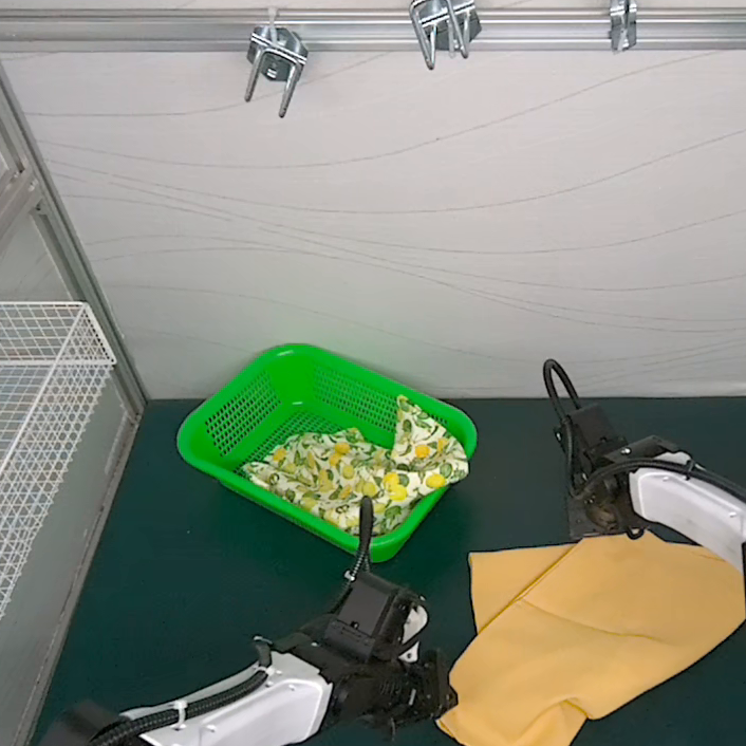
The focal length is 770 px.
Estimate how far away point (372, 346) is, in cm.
120.9
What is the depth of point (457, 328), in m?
1.152
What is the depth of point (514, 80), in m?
0.887
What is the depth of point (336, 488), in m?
1.043
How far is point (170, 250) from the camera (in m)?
1.059
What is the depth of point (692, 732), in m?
0.927
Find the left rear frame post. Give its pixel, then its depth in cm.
(13, 133), 90.2 cm
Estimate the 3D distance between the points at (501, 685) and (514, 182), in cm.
61.5
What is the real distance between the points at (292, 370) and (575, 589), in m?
0.536
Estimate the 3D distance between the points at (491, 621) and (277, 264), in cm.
57.1
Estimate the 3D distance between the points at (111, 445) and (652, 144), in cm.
90.8
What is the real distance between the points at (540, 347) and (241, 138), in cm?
51.6
